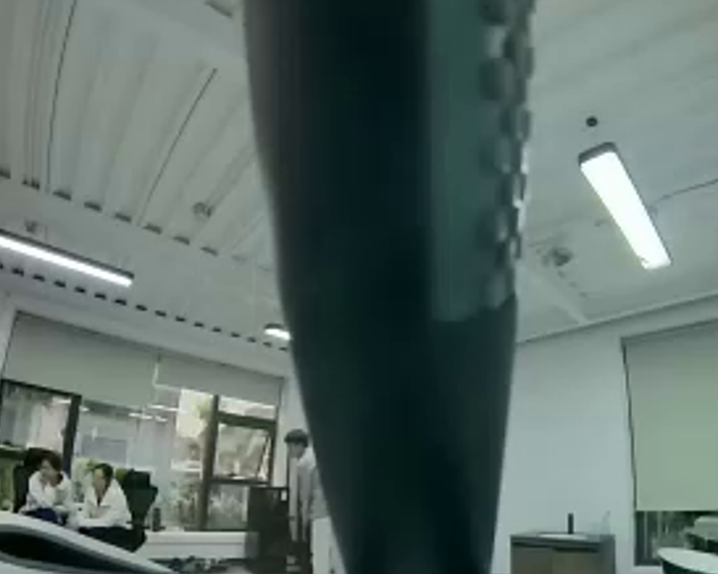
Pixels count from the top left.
How much distance separates the camera from the spot at x=222, y=530? Answer in feet. Don't use digits. Answer: Fourteen feet.
I'm trying to figure out if the spot at x=679, y=243 or the spot at x=88, y=217 is closer to the camera. Which? Answer: The spot at x=679, y=243.
What's the camera depth reading for the spot at x=264, y=362? Answer in feet. Don't use digits. Answer: Seventeen feet.
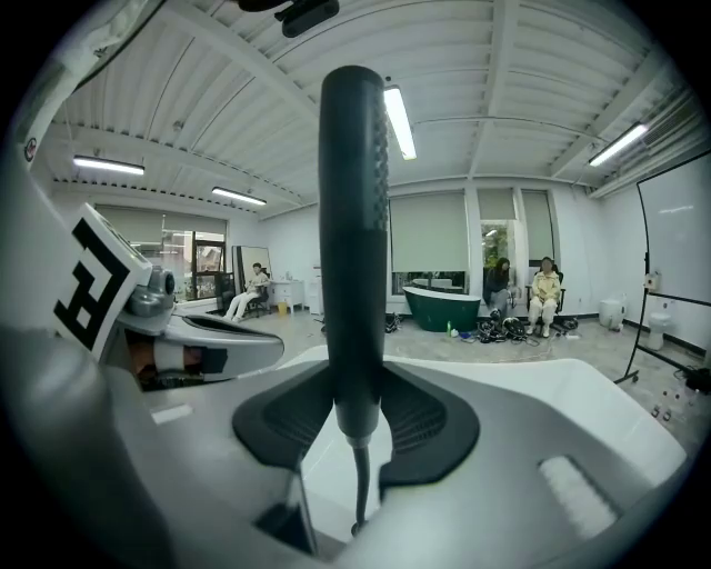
How much distance separates the camera from the spot at x=461, y=178? Answer in feet. Don't use digits. Answer: Eight feet.
I'm trying to figure out if the spot at x=270, y=161 or the spot at x=480, y=196 is closer to the camera. Which? Answer: The spot at x=270, y=161.
What's the camera depth reading for the spot at x=431, y=363? Answer in feet. Don't use digits. Answer: Two feet.
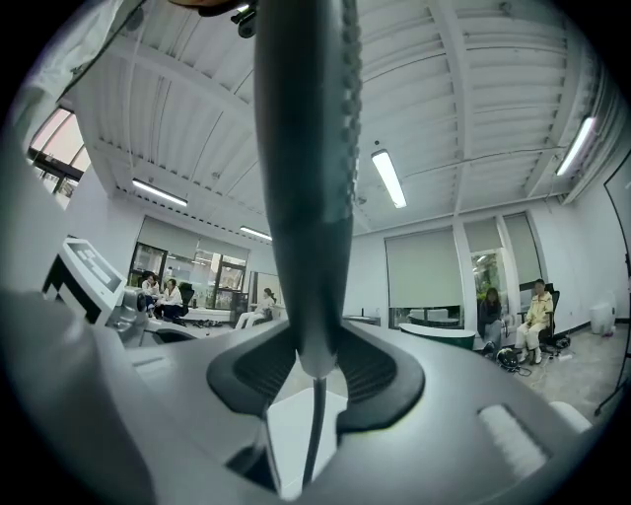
How much distance separates the camera from the spot at x=405, y=274? Answer in feet. Don't use digits. Answer: Nine feet.
What's the camera depth reading for the spot at x=185, y=300? Answer in feet. Don't use digits. Answer: Nine feet.
